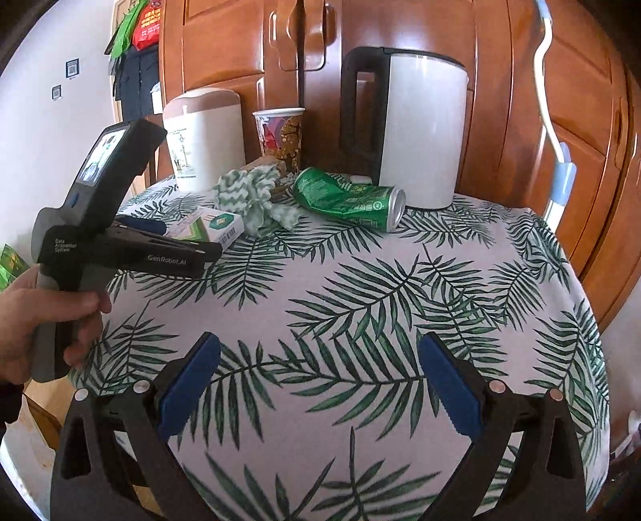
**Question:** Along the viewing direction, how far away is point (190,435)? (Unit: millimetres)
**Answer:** 110 mm.

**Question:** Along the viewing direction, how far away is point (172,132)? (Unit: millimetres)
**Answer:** 332 mm.

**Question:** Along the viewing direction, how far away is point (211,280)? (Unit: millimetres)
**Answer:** 221 mm.

